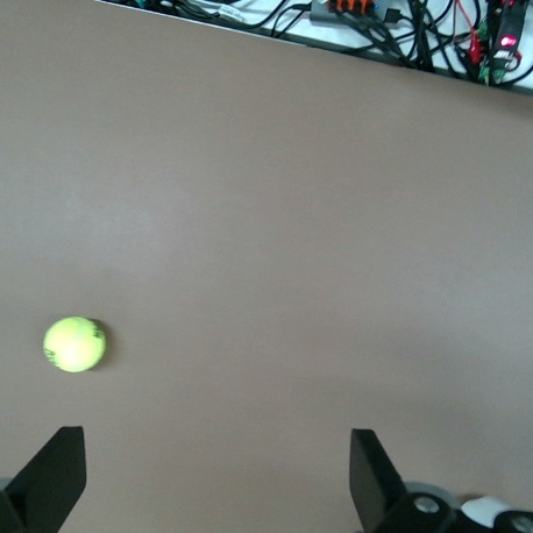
(1) How far to go forward till I'm level with the ball?
Solution: 14.9 inches.
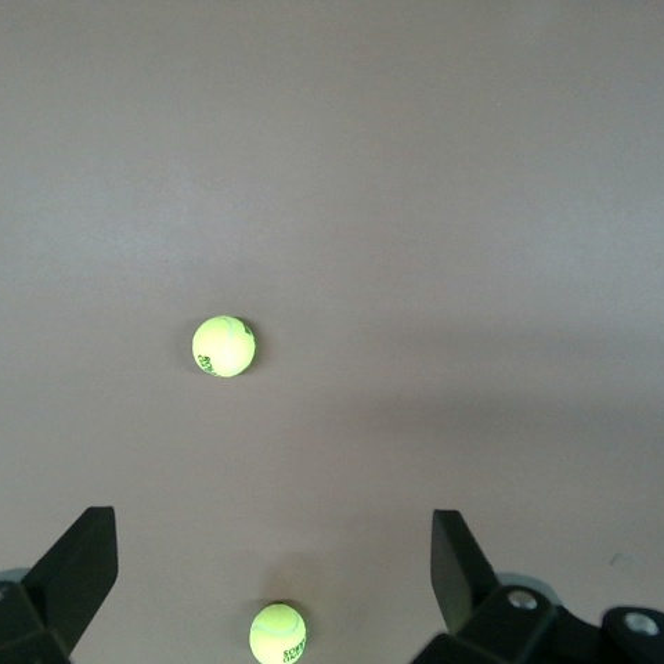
(2) How far to go forward till I'm level with the ball near (224, 345)?
Solution: 16.5 inches.
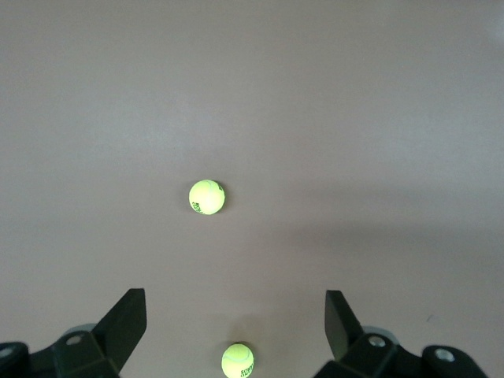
(3) How far to go forward till I'm level with the ball near (207, 196)?
Solution: 16.5 inches.
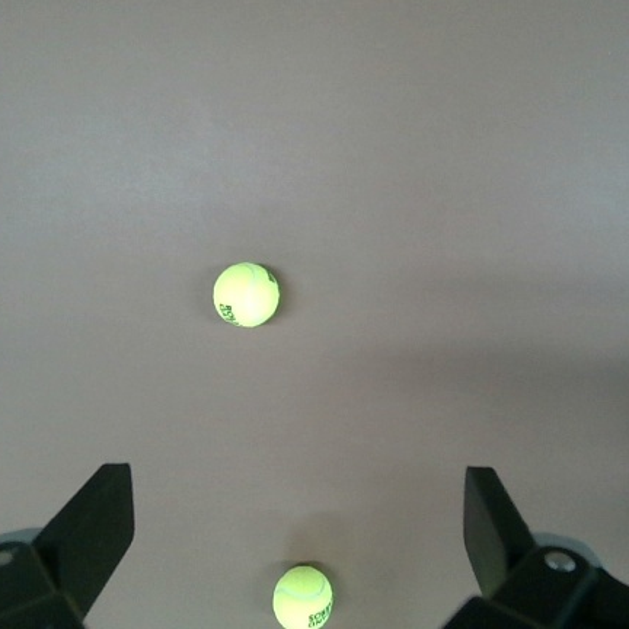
(4) How far to go forward till I'm level with the ball near (246, 293)?
Solution: 16.5 inches.
